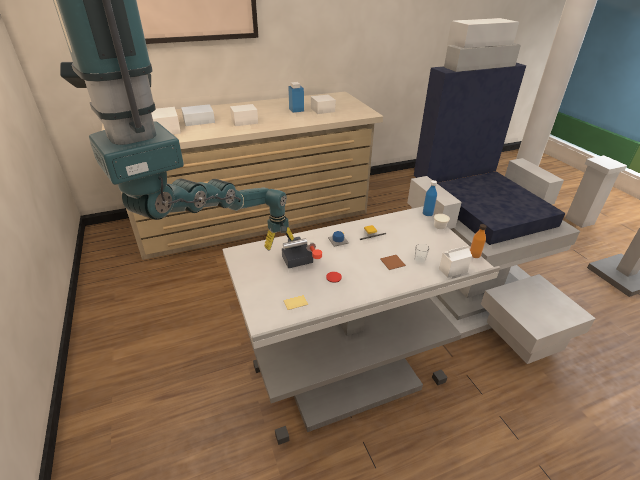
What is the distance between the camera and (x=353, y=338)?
211.8 cm

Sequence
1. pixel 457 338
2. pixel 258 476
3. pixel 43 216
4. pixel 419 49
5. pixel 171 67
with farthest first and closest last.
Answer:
pixel 419 49 → pixel 171 67 → pixel 43 216 → pixel 457 338 → pixel 258 476

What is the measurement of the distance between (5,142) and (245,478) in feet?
7.421

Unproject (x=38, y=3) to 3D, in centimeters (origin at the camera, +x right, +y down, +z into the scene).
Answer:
(-191.7, -161.1, 275.9)

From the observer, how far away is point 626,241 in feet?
11.627

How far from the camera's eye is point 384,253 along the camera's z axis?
195.8 centimetres

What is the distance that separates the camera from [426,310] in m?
2.288

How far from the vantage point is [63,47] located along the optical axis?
294.0 cm

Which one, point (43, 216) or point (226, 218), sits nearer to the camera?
point (43, 216)

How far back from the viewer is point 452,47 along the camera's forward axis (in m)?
2.342

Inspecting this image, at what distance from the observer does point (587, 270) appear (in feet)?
10.551

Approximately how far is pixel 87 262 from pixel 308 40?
8.610 ft

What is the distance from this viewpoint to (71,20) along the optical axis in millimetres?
809

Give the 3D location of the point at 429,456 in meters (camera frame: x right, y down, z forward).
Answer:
(0.547, 1.081, 2.022)

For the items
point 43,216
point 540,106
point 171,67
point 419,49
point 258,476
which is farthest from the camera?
point 419,49

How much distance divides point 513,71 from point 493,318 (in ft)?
5.078

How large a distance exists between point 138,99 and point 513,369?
96.65 inches

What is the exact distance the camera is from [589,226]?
373.2 centimetres

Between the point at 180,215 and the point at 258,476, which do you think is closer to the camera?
the point at 258,476

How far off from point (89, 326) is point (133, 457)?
1.046 metres

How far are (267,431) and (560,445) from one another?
4.945 feet

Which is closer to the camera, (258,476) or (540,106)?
(258,476)

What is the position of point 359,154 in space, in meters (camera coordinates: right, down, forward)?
(0.335, -0.726, 3.439)
